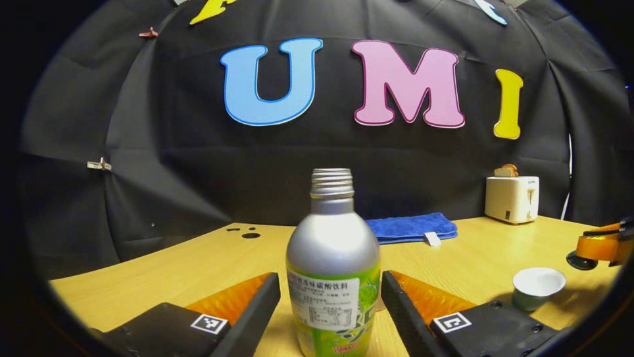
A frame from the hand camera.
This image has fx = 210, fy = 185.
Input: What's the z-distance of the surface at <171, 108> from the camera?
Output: 22.1 in
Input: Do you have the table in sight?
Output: yes
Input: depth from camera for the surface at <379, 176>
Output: 21.5 in
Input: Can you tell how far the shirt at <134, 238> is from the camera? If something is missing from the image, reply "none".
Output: none
